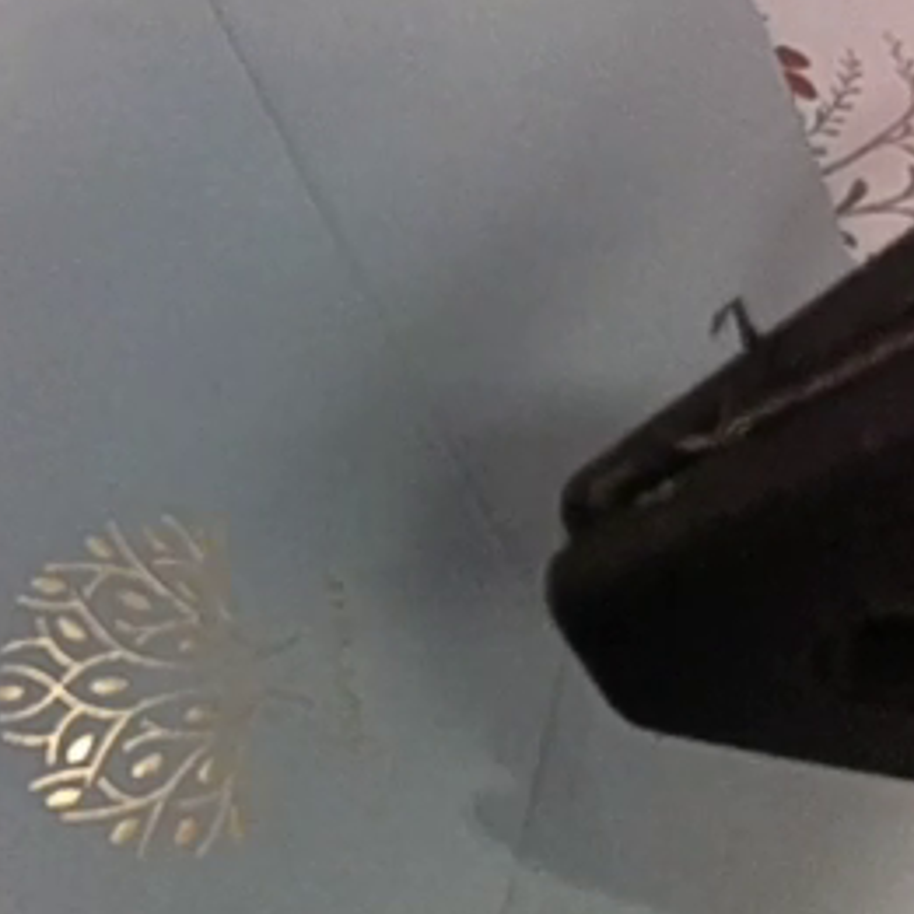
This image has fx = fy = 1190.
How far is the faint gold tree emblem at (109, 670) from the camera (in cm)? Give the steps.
Real size ≈ 2.4 cm
Edges: (16, 641), (256, 717)
Size in the image = √((256 - 16)² + (717 - 641)²) = 252 px
Distance = focal length · real size / size in the image = 1190 · 2.4 / 252 = 11.3 cm
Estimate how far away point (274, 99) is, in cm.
13.9
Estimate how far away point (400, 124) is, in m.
0.142
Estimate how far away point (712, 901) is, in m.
0.111
